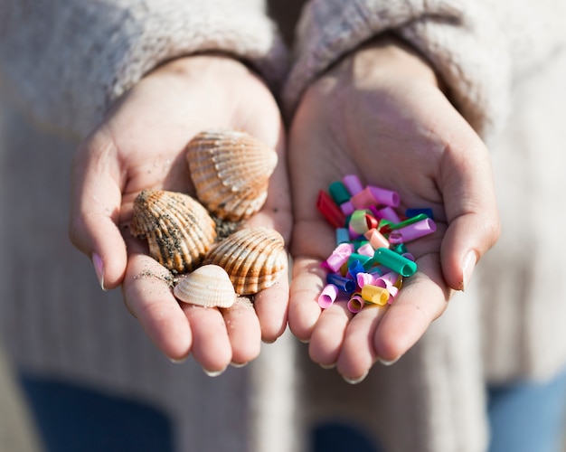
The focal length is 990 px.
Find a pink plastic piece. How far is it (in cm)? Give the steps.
Position in the image: (412, 231)
Edge pixels: (389, 240), (435, 223)
Size in the image = sqrt((435 - 389)^2 + (240 - 223)^2) = 49 px
Physical size ≈ 2.0 cm
Depth = focal length * physical size / size in the image = 990 * 2.0 / 49 = 40.4 cm
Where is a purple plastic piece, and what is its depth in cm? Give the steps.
Position in the image: (385, 196)
Edge pixels: (368, 187), (399, 202)
Size in the image = sqrt((399 - 368)^2 + (202 - 187)^2) = 34 px
Physical size ≈ 1.4 cm
Depth = focal length * physical size / size in the image = 990 * 1.4 / 34 = 40.8 cm
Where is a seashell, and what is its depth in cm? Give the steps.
Position in the image: (231, 172)
Edge pixels: (207, 130), (253, 213)
Size in the image = sqrt((253 - 207)^2 + (213 - 130)^2) = 95 px
Physical size ≈ 4.2 cm
Depth = focal length * physical size / size in the image = 990 * 4.2 / 95 = 43.8 cm
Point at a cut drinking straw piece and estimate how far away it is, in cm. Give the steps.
Position in the image: (395, 261)
Edge pixels: (375, 252), (415, 271)
Size in the image = sqrt((415 - 375)^2 + (271 - 252)^2) = 44 px
Physical size ≈ 1.7 cm
Depth = focal length * physical size / size in the image = 990 * 1.7 / 44 = 38.2 cm
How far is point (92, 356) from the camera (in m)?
0.53
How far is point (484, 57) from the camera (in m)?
0.43
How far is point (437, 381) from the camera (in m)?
0.48
